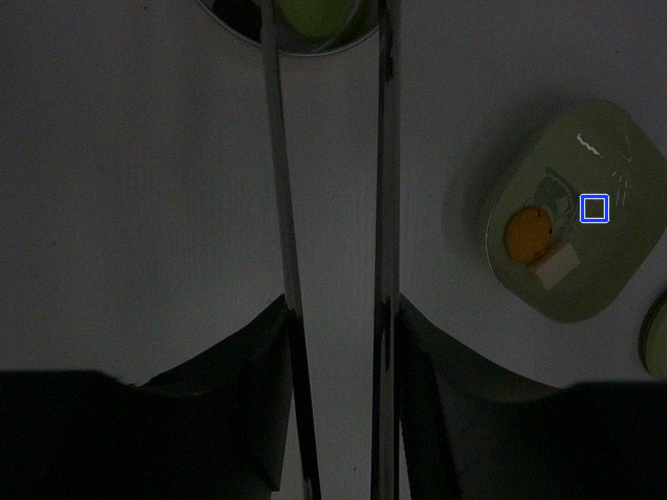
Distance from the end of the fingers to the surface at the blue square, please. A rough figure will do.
Approx. 27 centimeters.
